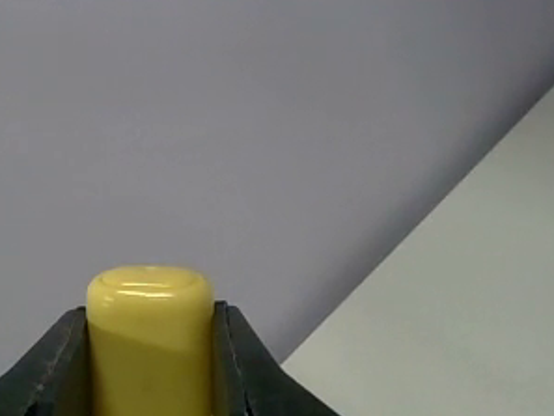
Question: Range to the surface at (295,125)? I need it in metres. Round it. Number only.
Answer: 0.65

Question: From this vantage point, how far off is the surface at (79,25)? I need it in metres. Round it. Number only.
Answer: 0.54

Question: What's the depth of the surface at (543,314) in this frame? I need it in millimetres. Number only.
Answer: 576

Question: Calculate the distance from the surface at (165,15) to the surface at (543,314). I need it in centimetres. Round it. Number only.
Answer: 37

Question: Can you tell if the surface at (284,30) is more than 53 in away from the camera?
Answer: No

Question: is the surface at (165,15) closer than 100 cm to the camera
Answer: Yes

